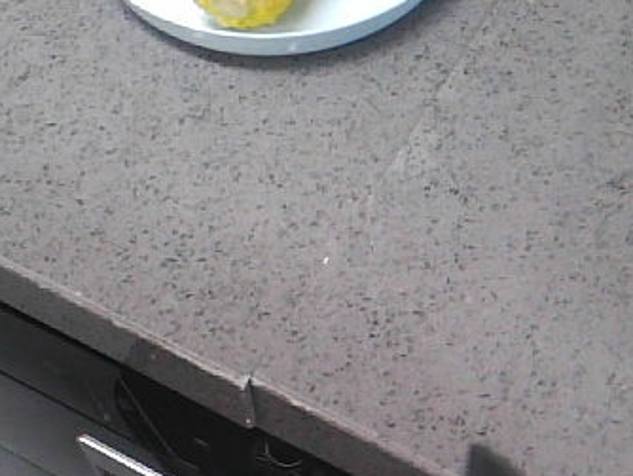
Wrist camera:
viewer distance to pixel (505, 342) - 14 inches.
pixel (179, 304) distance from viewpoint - 14 inches.
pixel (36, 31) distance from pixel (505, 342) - 10 inches.
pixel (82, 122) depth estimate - 16 inches.
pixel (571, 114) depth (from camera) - 16 inches.
